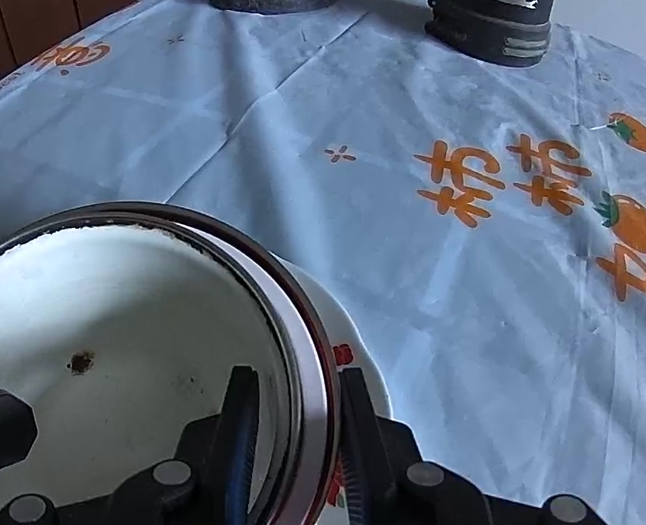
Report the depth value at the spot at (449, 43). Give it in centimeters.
Judging by eye, the spot at (449, 43) is 44.0cm from the camera.
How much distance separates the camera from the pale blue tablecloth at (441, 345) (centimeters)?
Along the camera's viewing axis, the pale blue tablecloth at (441, 345) is 21.7cm out.
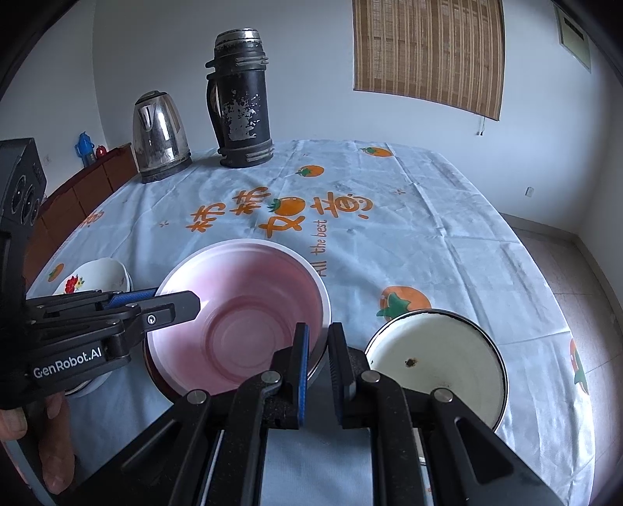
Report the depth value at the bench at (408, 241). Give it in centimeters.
Judging by eye, the bench at (408, 241) is 28.5cm from the camera.
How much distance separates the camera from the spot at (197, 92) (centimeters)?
Along the camera's viewing axis, the spot at (197, 92) is 134.3cm out.
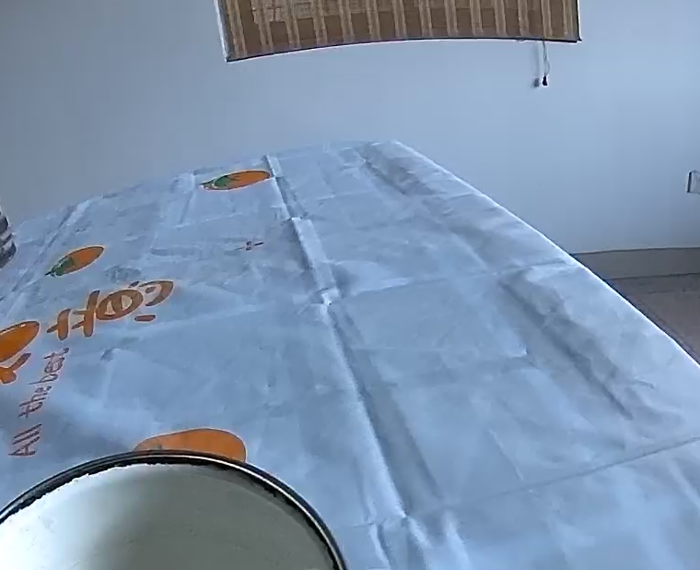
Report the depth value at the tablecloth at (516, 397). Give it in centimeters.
Judging by eye, the tablecloth at (516, 397) is 23.5cm from the camera.
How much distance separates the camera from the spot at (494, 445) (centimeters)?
Along the camera's viewing axis, the spot at (494, 445) is 20.8cm out.
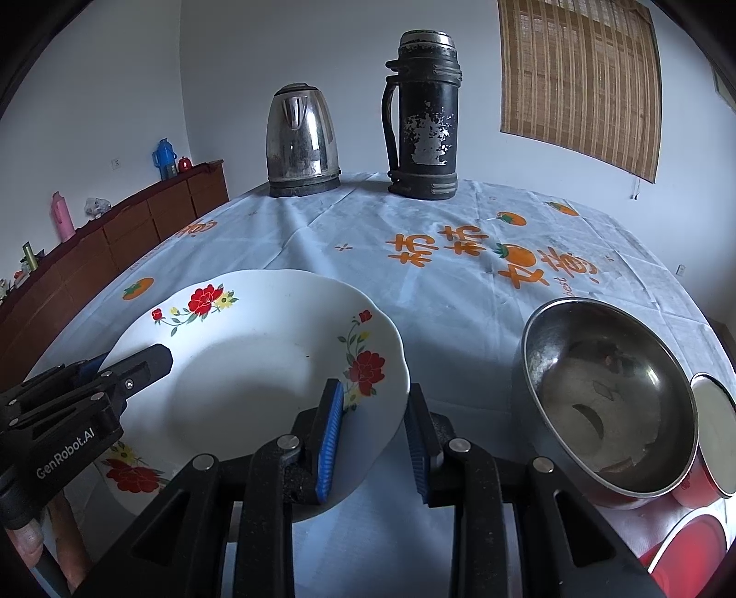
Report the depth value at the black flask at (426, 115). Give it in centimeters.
Judging by eye, the black flask at (426, 115) is 37.7cm from the camera.
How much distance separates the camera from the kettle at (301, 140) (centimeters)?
Along the camera's viewing axis, the kettle at (301, 140) is 47.1cm out.
